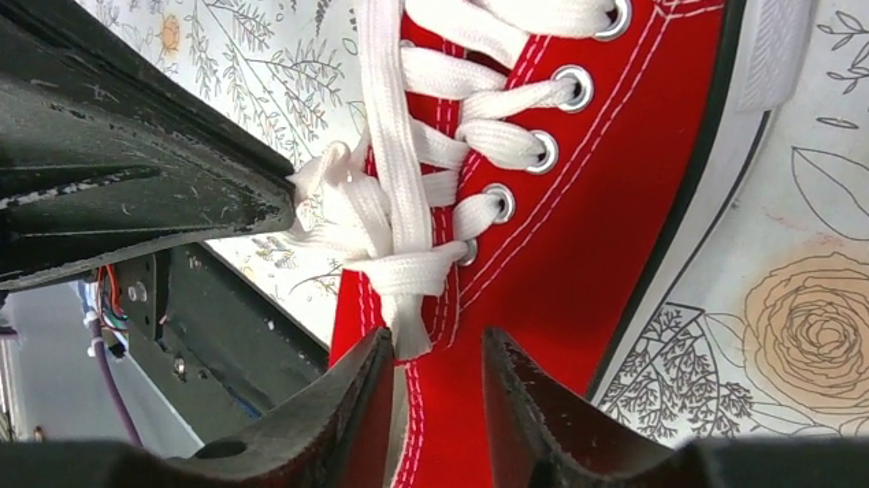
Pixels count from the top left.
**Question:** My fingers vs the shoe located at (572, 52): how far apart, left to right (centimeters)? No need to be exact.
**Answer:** Right by 3 cm.

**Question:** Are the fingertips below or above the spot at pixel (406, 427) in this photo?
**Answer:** Above.

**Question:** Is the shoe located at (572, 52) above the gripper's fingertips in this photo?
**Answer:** Yes.

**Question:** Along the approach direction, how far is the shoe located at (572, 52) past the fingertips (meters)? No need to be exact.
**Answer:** 0.03 m.

